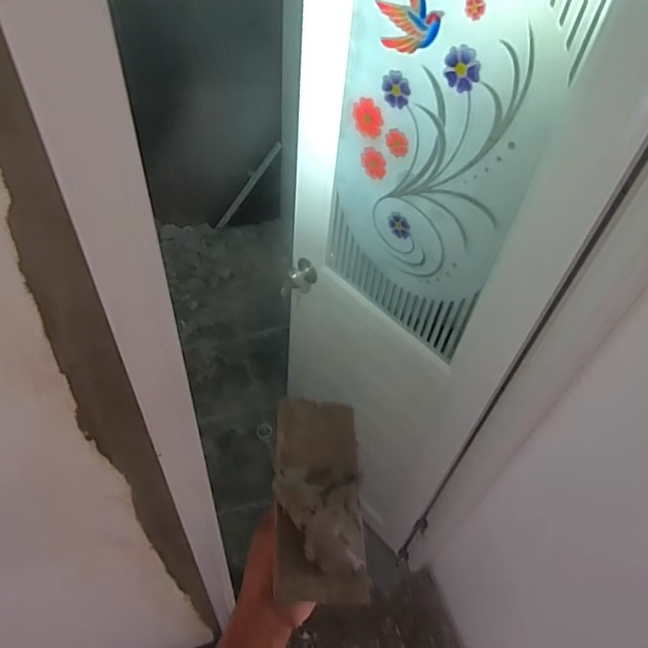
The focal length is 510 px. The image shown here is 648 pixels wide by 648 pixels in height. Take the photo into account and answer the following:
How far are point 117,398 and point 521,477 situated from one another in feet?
2.909

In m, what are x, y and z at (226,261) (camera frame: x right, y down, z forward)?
(-0.508, -0.328, 2.657)

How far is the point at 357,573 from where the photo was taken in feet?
1.416

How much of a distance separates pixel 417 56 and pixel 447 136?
0.128 metres

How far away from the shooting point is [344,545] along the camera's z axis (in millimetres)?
430

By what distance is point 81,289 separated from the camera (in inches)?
16.45

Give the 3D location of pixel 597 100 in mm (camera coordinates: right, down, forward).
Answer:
(348, -284, 648)

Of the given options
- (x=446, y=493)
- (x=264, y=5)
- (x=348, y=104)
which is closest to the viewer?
(x=348, y=104)

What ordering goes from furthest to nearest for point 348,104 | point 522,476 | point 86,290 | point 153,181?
point 153,181
point 522,476
point 348,104
point 86,290

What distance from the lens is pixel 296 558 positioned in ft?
1.411

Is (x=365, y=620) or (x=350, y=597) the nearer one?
(x=350, y=597)

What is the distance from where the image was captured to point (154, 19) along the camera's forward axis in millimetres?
2179

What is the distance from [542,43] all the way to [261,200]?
213.2cm

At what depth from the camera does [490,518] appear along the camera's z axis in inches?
48.88

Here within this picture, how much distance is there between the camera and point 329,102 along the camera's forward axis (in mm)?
982

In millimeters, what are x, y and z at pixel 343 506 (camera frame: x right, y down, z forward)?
(17, 160, 447)

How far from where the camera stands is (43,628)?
1.343 metres

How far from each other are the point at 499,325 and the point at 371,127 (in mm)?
430

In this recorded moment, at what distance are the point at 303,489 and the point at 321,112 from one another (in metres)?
0.797

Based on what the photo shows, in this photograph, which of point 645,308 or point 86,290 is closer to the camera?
point 86,290

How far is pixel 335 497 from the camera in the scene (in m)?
0.445

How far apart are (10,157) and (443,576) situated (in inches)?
62.60

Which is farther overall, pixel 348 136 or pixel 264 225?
pixel 264 225
